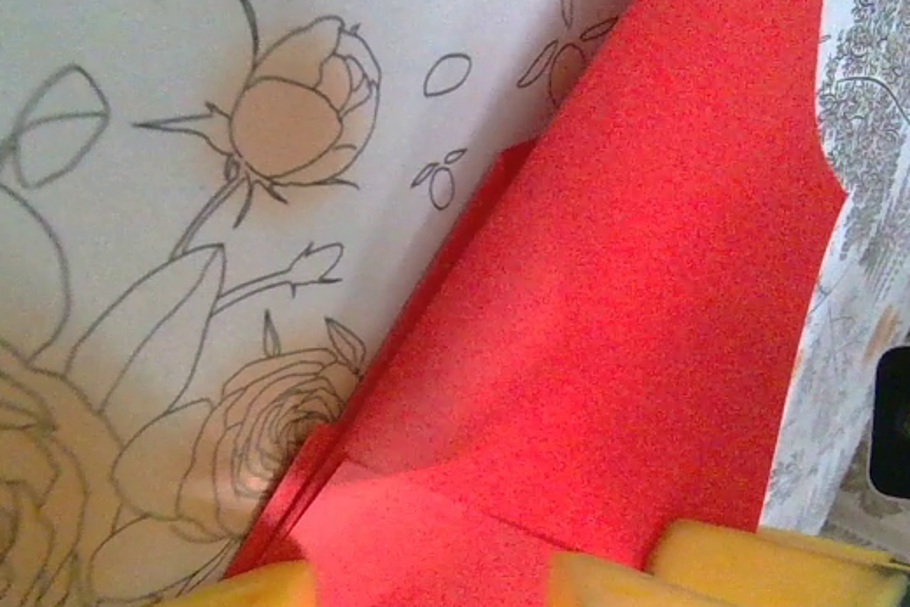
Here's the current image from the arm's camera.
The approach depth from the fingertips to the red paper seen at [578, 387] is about 2.9 centimetres.
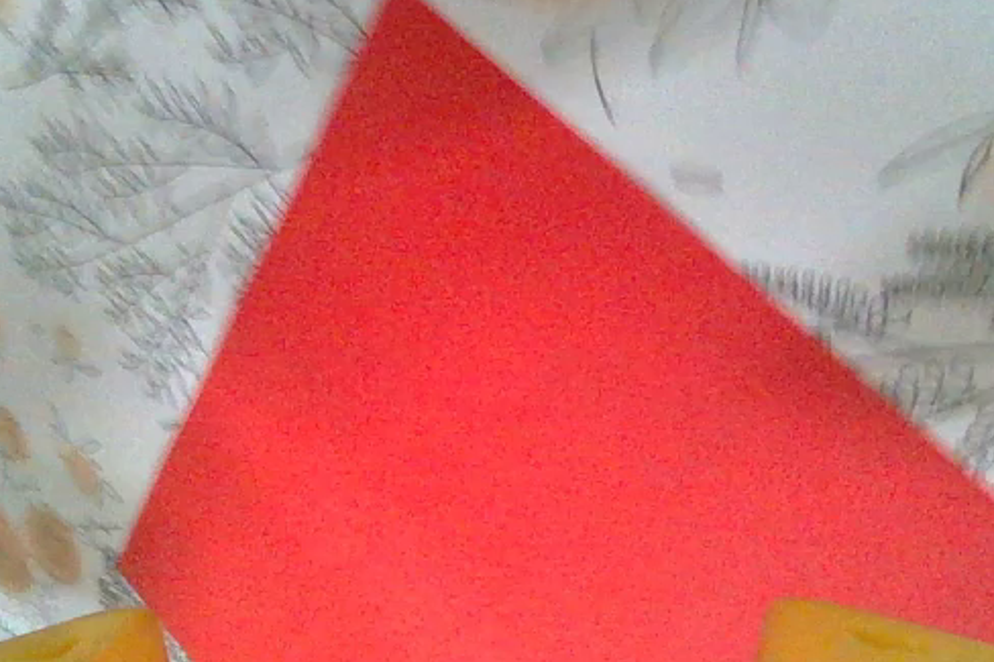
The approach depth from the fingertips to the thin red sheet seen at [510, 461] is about 5.7 centimetres.
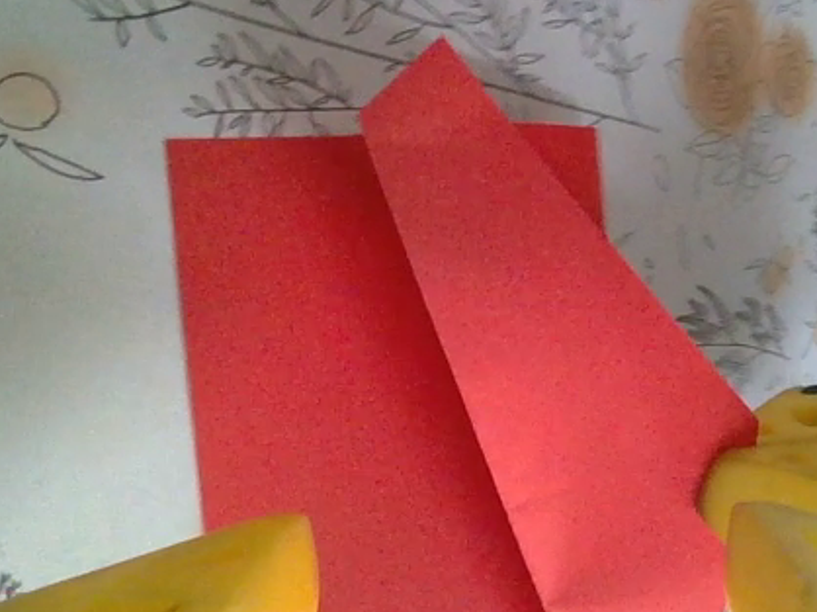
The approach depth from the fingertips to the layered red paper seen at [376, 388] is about 5.6 centimetres.
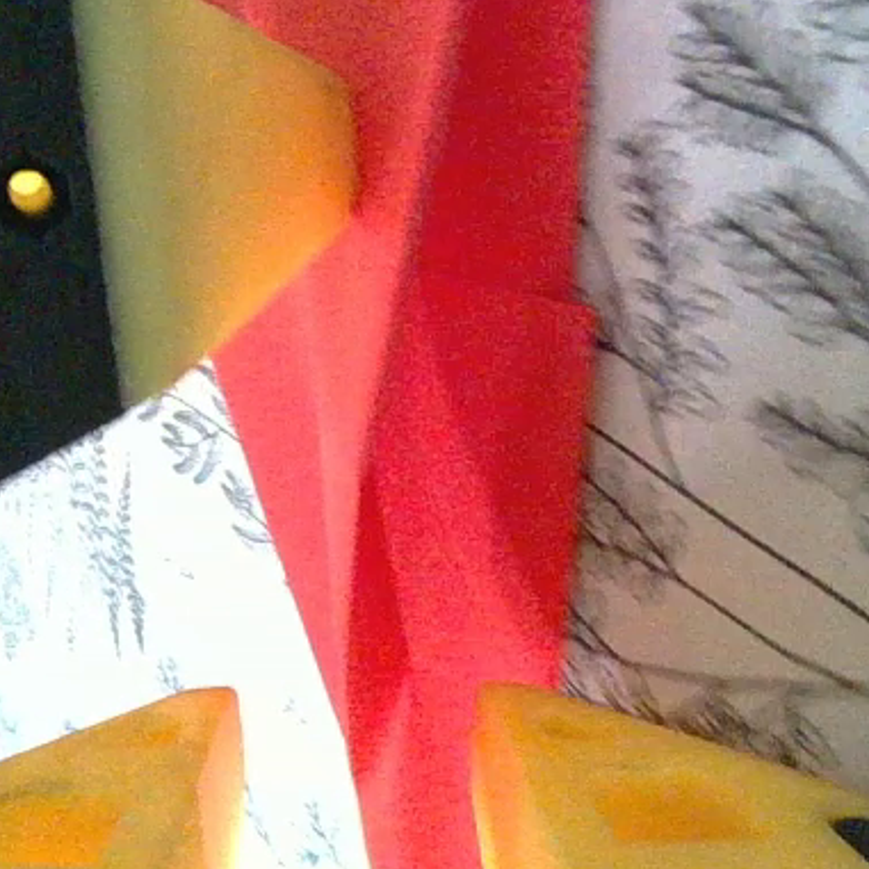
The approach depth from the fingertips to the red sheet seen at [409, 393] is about 2.4 centimetres.
